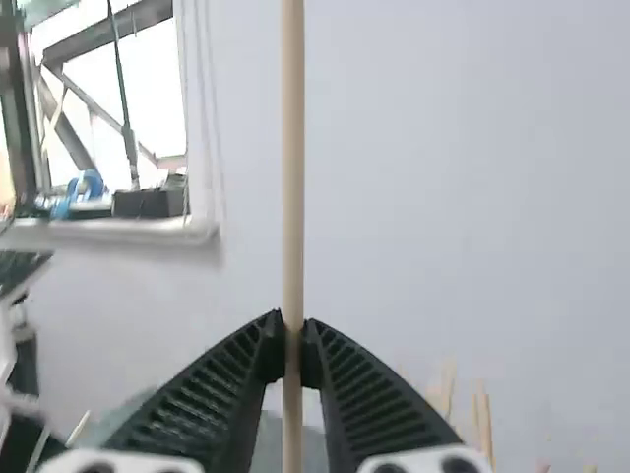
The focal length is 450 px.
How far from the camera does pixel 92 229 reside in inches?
36.90

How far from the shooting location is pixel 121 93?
100.7cm

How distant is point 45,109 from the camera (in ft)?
4.157

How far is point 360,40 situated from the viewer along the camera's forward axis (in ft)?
1.627

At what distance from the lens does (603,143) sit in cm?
38.0

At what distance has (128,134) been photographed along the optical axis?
0.999 meters

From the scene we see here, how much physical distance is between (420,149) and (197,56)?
1.282ft

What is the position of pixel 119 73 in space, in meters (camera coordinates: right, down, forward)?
(-0.419, -0.349, 0.984)

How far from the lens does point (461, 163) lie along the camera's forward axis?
0.455 m

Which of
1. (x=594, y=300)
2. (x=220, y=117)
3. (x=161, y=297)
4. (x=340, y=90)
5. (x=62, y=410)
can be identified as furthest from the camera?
(x=62, y=410)

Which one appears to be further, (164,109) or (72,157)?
(72,157)

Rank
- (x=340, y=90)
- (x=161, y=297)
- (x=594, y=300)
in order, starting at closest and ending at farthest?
(x=594, y=300) < (x=340, y=90) < (x=161, y=297)

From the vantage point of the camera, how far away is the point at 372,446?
8.0 centimetres

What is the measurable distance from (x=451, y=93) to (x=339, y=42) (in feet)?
0.480

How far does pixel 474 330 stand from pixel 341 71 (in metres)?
0.323

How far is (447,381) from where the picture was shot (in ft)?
1.658

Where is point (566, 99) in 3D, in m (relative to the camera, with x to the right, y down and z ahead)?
(0.222, -0.116, 0.391)

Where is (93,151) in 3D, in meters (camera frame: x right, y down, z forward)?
(-0.540, -0.202, 1.114)

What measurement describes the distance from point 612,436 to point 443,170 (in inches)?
11.59

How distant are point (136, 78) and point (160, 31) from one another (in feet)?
0.407

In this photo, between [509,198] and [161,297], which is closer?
[509,198]

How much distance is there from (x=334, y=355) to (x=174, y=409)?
3.8cm

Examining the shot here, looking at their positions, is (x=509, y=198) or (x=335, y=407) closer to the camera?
(x=335, y=407)
